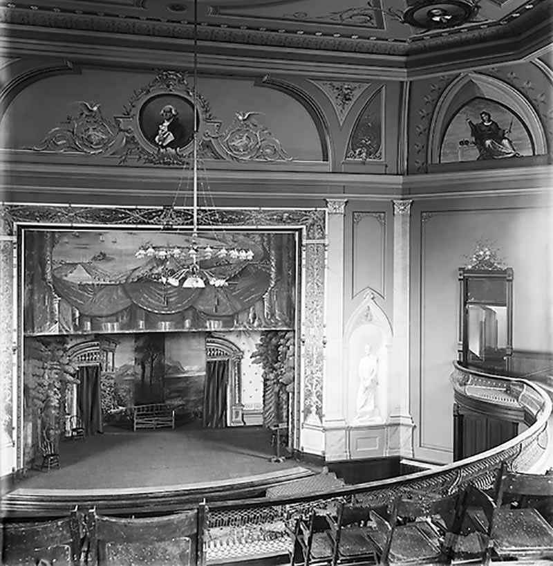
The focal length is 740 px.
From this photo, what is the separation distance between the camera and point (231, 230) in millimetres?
11352

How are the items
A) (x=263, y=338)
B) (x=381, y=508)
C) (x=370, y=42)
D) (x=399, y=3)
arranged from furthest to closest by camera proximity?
(x=263, y=338) → (x=370, y=42) → (x=399, y=3) → (x=381, y=508)

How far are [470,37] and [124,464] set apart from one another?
25.2ft

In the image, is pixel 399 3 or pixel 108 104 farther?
pixel 108 104

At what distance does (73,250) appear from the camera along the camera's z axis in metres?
10.9

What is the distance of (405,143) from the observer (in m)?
11.7

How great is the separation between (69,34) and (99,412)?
6010 mm

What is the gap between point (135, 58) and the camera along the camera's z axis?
9.97 metres

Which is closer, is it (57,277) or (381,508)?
(381,508)

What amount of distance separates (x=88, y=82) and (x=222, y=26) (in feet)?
6.88

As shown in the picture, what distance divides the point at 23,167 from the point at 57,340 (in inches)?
105

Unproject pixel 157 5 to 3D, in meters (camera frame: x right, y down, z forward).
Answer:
(-1.41, -3.31, 8.88)

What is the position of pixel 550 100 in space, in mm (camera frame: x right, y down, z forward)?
(3675, -2442, 9977)

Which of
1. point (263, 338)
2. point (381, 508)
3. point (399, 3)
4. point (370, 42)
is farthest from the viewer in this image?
point (263, 338)

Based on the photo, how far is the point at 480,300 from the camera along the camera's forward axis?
11.1 m

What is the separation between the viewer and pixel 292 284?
11.7 metres

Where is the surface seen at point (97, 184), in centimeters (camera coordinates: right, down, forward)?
(-258, -142, 1073)

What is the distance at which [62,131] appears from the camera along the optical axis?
10.5 metres

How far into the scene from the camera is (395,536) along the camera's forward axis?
14.7 ft

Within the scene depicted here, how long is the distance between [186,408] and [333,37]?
21.2 ft

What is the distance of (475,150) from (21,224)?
22.0 feet

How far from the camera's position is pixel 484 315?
36.3ft

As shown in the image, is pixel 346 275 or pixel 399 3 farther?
pixel 346 275
